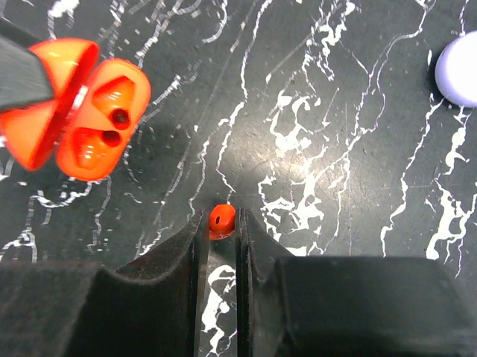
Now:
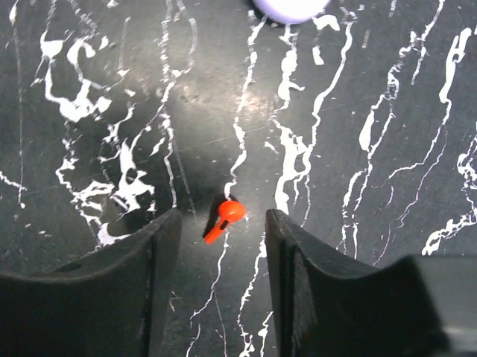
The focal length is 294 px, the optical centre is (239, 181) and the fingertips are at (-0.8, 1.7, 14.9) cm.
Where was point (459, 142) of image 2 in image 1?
out of view
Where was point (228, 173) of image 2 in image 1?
[387, 218]
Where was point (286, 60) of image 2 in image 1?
[457, 135]
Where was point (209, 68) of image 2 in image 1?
[389, 131]
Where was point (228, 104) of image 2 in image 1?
[399, 161]
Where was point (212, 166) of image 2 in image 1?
[375, 209]
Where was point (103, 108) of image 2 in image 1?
[305, 146]
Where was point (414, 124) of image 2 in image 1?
out of view
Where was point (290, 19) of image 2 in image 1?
[466, 102]
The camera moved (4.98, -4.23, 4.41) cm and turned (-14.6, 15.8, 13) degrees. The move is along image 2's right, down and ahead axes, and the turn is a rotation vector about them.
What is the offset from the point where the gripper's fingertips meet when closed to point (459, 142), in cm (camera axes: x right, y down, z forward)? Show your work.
Same point in image 1: out of view, so can't triangulate
Depth: about 23.1 cm
Right of the camera: about 17.6 cm
Down from the camera: about -3.1 cm
Offset = (right, down, depth) - fingertips = (17.6, -3.1, 23.1) - (-0.8, 1.7, 14.9) = (18.4, -4.8, 8.2) cm
Would closing now pinch that exact spot? no
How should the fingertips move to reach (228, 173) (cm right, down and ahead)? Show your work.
Same point in image 1: (387, 218)
Lens distortion: small
With the camera's turn undone = (387, 218) rotated by (14.6, -15.8, -13) degrees = (293, 120)
Disparity in x = 293 - 228 = 65 px
Pixels from centre = 293 - 239 = 54 px
Depth = (focal length * move right - pixels from centre * move ahead) / disparity = (294 * 4.98 - 54 * 4.41) / 65 = (1464.12 - 238.14) / 65 = 1225.98 / 65 = 18.9 cm
Right of the camera = (x - centre x) * depth / focal length = (228 - 239) * 18.9 / 294 = -0.7 cm
Down from the camera = (y - centre y) * depth / focal length = (173 - 181) * 18.9 / 294 = -0.5 cm
Offset = (right, down, depth) - fingertips = (-0.7, -0.5, 18.9) - (-0.8, 1.7, 14.9) = (0.1, -2.2, 4.0) cm
Would closing now pinch that exact spot? no
